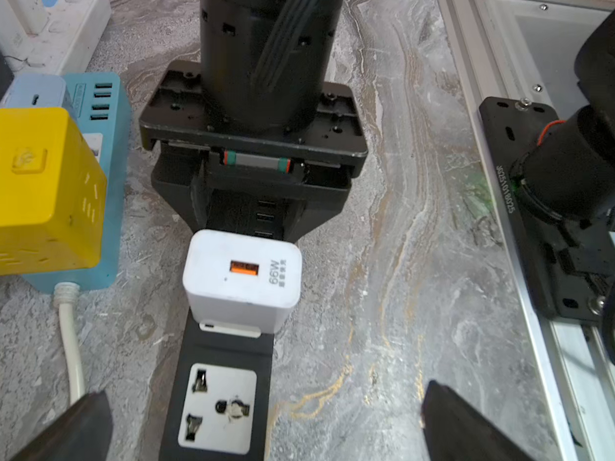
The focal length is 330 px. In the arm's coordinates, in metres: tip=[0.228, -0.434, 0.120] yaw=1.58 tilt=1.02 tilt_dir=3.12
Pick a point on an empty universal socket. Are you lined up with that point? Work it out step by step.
Empty universal socket: pixel (216, 408)
Spot straight below the gripper: (257, 414)
Offset right in the picture ≈ -0.021 m
Offset up in the picture ≈ 0.002 m
Picture right, in the arm's axes = (cos(yaw), sin(yaw)) = (cos(1.58), sin(1.58)) = (-0.009, 1.000)
Picture up, in the arm's axes = (-sin(yaw), cos(yaw)) = (-1.000, -0.009)
Move = offset right × picture right + offset up × picture up = -0.021 × (-0.009, 1.000) + 0.002 × (-1.000, -0.009) = (-0.002, -0.021) m
New position = tip + move = (0.228, -0.434) + (-0.002, -0.021) = (0.226, -0.455) m
Distance to move = √((-0.002)² + (-0.021)²) = 0.021 m
Lined up (within 0.02 m)? 0.021 ≥ 0.02, so no
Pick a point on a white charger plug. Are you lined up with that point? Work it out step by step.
White charger plug: pixel (242, 279)
Spot straight below the gripper: (257, 414)
Offset right in the picture ≈ -0.009 m
Offset up in the picture ≈ 0.045 m
Picture right, in the arm's axes = (cos(yaw), sin(yaw)) = (cos(1.58), sin(1.58)) = (-0.009, 1.000)
Picture up, in the arm's axes = (-sin(yaw), cos(yaw)) = (-1.000, -0.009)
Move = offset right × picture right + offset up × picture up = -0.009 × (-0.009, 1.000) + 0.045 × (-1.000, -0.009) = (-0.045, -0.009) m
New position = tip + move = (0.228, -0.434) + (-0.045, -0.009) = (0.183, -0.443) m
Distance to move = √((-0.045)² + (-0.009)²) = 0.046 m
Lined up (within 0.02 m)? 0.046 ≥ 0.02, so no
